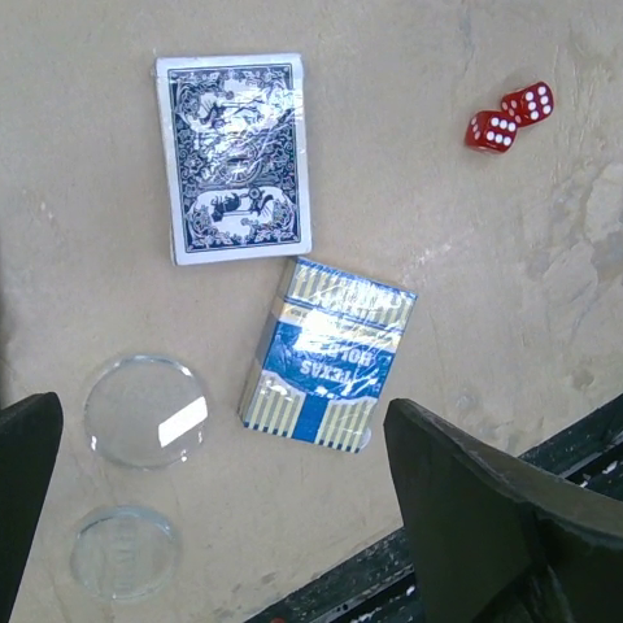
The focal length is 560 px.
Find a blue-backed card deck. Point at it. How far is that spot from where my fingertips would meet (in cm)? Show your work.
Where the fingertips would meet: at (222, 406), depth ≈ 14.8 cm
Blue-backed card deck: at (229, 96), depth ≈ 24.7 cm
Forward = object depth - fingertip depth = 24.7 - 14.8 = 9.9 cm
Right of the fingertips ≈ -0.2 cm
Down from the fingertips ≈ -12.0 cm
Total distance = √(forward² + right² + down²) = √(9.9² + (-0.2)² + (-12.0)²) = 15.6 cm
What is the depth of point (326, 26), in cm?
26.4
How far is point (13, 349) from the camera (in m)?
0.278
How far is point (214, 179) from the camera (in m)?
0.255
